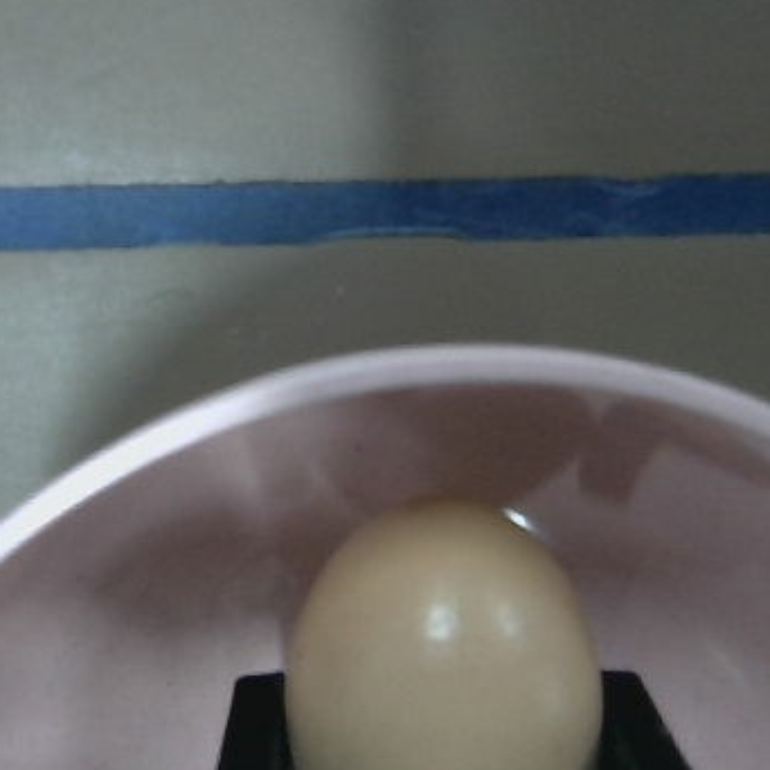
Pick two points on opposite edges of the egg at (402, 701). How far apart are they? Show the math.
Actual size ≈ 4.2 cm
Opposite edges: (287, 701), (600, 701)
Size in pixels = 600 − 287 = 313 px
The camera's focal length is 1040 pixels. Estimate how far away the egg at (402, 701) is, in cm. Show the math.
Depth = focal length × actual size ÷ size in pixels = 1040 × 4.2 ÷ 313 = 14.0 cm
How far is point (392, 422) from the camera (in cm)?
16.3
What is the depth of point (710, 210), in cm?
17.2
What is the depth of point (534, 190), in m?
0.169
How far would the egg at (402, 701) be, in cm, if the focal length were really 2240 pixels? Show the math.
Depth = focal length × actual size ÷ size in pixels = 2240 × 4.2 ÷ 313 = 30.1 cm
